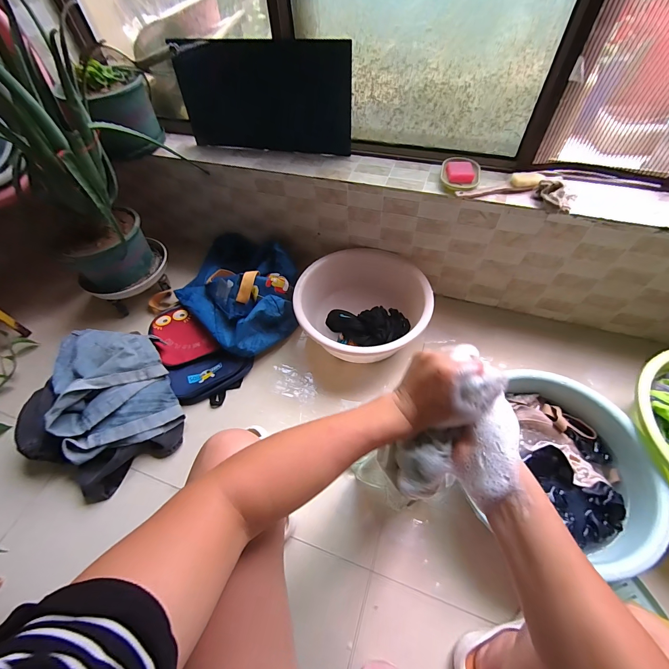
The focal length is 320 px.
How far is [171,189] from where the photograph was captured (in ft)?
3.62

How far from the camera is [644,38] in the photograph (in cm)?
109.6

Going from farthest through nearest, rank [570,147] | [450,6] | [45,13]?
[570,147] → [45,13] → [450,6]

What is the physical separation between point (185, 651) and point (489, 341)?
3.304 ft

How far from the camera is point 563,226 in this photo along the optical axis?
29.92 inches

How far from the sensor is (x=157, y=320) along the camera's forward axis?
39.62 inches

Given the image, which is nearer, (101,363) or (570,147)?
(101,363)

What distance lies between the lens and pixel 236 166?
3.115 ft

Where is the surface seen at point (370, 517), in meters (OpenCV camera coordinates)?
(0.080, 0.413, 0.726)

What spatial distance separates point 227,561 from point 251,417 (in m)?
0.64

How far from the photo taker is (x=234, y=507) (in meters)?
0.28

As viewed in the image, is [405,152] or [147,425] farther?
[405,152]

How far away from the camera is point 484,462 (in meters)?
0.31

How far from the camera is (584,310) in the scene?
3.049 ft

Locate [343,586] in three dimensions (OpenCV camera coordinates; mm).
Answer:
(18, 511, 653)

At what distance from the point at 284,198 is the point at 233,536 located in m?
0.93

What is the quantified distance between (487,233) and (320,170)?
48.1 cm

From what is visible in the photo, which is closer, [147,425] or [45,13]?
[147,425]

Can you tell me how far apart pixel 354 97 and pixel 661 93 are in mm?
1123

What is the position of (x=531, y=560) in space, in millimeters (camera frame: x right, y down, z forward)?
(167, 191, 273)

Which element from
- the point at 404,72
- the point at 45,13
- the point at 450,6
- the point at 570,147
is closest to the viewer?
the point at 450,6

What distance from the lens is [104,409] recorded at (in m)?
0.77

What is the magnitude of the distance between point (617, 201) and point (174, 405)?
3.854 ft
